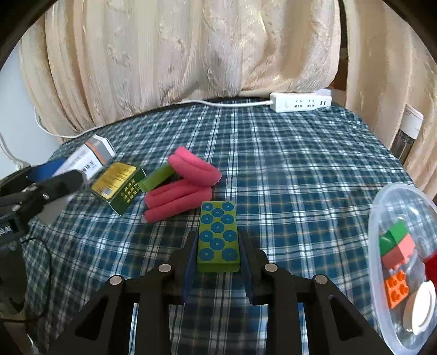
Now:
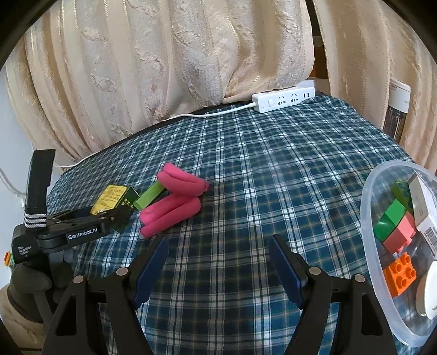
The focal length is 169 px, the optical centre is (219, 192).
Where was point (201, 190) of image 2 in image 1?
[215, 180]
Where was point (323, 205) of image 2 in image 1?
[332, 213]
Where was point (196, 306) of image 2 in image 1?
[199, 301]
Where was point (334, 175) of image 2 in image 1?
[344, 186]
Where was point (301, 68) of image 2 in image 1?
[323, 77]
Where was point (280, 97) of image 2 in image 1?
[298, 101]
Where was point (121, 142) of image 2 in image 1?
[128, 119]
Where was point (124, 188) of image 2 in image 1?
[133, 167]
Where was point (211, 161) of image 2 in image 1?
[224, 152]
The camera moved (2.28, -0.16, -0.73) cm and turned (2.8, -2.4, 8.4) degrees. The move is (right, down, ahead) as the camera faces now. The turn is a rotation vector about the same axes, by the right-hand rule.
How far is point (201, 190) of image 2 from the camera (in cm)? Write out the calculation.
Match in image 1: (215, 180)
Lens distortion: small
Corrected for the turn = (215, 180) rotated by (-2.8, 2.4, -8.4) degrees = (221, 188)
Parallax in x = 221 - 201 = 20 px
Pixels from centre = 221 - 219 = 2 px
Depth = (focal length * move right - pixels from centre * move ahead) / parallax = (169 * 2.28 - 2 * (-0.73)) / 20 = (385.32 - (-1.46)) / 20 = 386.78 / 20 = 19.3 cm
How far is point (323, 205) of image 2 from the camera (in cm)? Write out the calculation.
Match in image 1: (332, 213)
Lens distortion: too large to triangulate
Depth by eye ~ 15.9 cm
